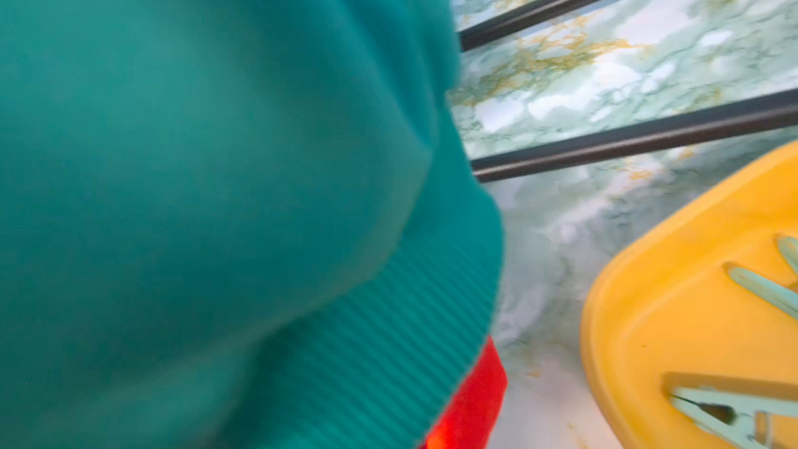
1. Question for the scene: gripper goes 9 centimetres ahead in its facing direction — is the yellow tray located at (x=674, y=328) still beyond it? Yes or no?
No
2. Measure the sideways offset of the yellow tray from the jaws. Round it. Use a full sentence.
Lining my fingers up with the yellow tray takes a sideways move of 14 centimetres to the right.
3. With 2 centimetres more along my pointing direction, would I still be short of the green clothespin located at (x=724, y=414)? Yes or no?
Yes
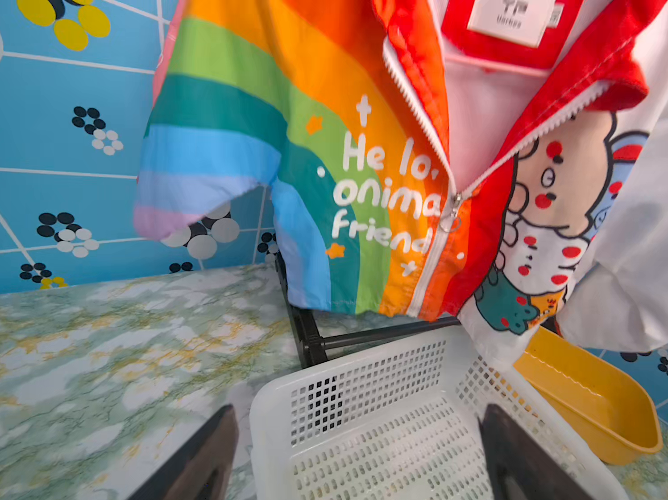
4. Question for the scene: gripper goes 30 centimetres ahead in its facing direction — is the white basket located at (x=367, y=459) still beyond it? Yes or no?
No
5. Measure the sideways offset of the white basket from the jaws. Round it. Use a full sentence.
Lining my fingers up with the white basket takes a sideways move of 2 centimetres to the right.
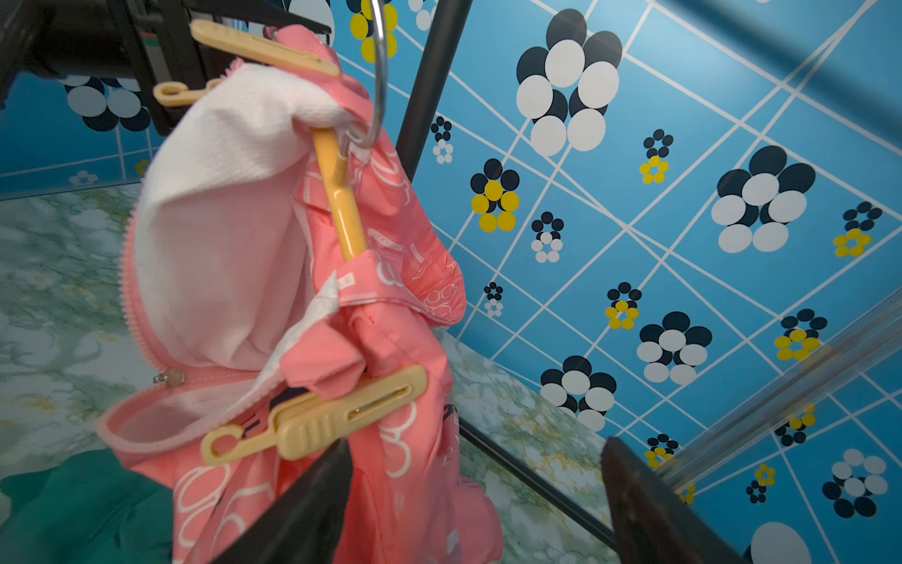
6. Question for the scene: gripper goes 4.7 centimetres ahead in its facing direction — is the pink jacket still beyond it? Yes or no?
Yes
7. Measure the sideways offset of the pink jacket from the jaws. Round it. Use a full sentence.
Lining my fingers up with the pink jacket takes a sideways move of 13 centimetres to the left.
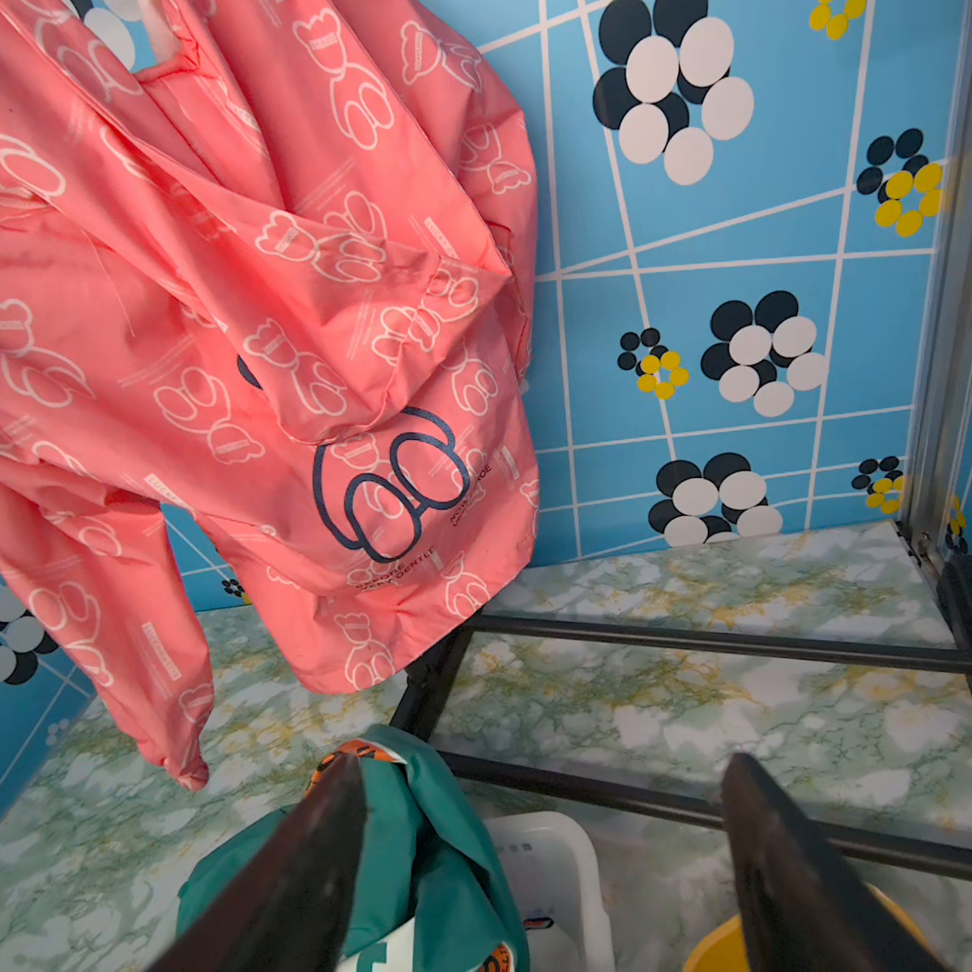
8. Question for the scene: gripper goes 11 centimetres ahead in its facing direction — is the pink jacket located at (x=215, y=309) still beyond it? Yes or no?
Yes
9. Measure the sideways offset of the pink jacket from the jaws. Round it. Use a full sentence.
Lining my fingers up with the pink jacket takes a sideways move of 19 centimetres to the left.
